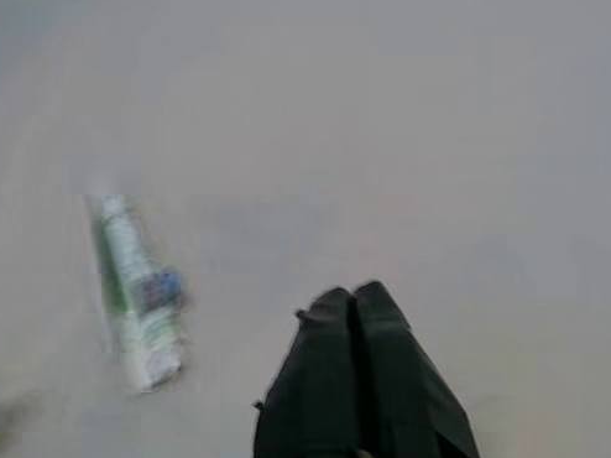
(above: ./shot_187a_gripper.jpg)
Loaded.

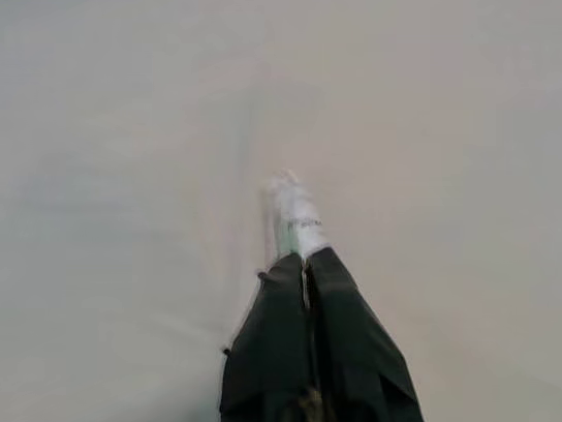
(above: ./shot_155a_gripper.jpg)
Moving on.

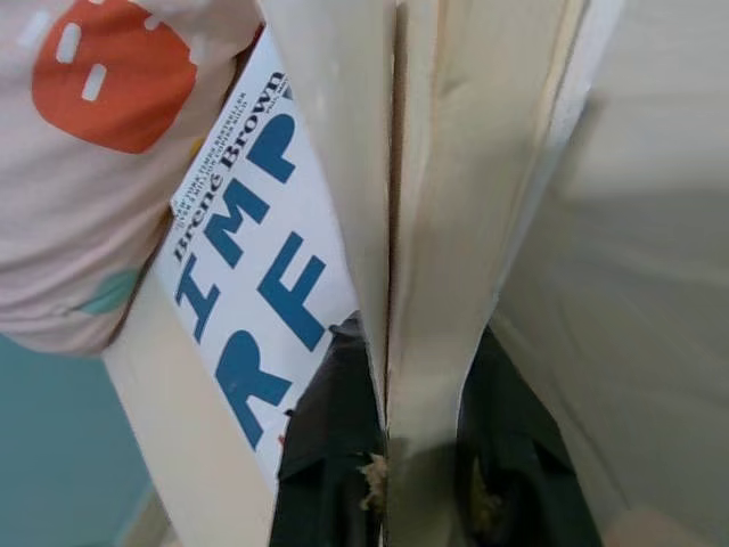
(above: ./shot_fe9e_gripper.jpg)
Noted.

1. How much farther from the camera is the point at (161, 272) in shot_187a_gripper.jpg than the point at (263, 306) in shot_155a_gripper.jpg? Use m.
0.168 m
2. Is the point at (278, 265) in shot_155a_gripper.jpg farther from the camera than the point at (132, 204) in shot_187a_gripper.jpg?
no
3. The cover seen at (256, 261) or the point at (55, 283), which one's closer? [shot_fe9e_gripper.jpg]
the cover seen at (256, 261)
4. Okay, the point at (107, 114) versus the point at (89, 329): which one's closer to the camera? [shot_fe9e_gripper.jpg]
the point at (107, 114)
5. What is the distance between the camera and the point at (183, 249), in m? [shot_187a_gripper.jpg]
0.251 m
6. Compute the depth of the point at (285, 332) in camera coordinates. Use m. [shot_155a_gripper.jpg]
0.068 m
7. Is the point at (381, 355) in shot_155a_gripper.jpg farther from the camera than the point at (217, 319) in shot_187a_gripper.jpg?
no
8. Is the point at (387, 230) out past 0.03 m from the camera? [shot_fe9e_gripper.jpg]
yes
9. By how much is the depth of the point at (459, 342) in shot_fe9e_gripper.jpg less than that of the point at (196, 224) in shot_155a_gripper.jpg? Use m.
0.144 m
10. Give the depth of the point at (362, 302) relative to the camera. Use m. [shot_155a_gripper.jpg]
0.075 m
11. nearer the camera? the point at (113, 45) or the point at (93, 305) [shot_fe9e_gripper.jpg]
the point at (113, 45)
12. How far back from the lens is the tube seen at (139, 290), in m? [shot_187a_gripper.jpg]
0.240 m
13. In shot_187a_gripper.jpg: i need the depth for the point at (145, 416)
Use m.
0.202 m
